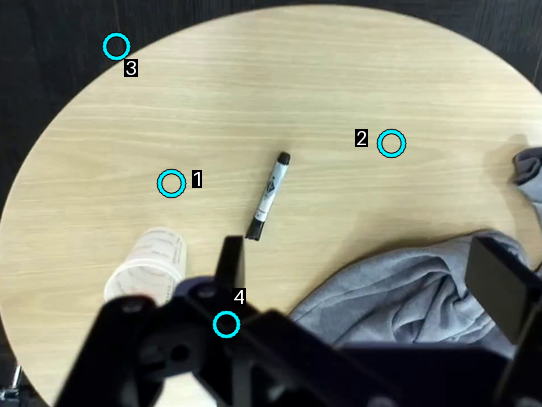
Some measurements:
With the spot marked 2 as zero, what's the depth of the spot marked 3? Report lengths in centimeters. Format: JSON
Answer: {"value_cm": 58.5}
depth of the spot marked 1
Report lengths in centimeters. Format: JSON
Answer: {"value_cm": 54.6}
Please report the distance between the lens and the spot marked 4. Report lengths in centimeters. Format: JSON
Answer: {"value_cm": 9.9}
